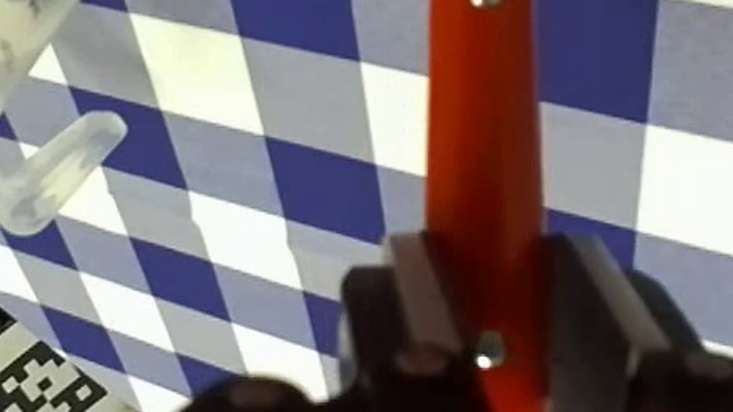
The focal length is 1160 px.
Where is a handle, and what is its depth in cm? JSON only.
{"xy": [484, 160], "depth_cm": 16.0}
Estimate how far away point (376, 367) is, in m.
0.132
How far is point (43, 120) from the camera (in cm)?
44.0
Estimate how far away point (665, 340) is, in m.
0.136
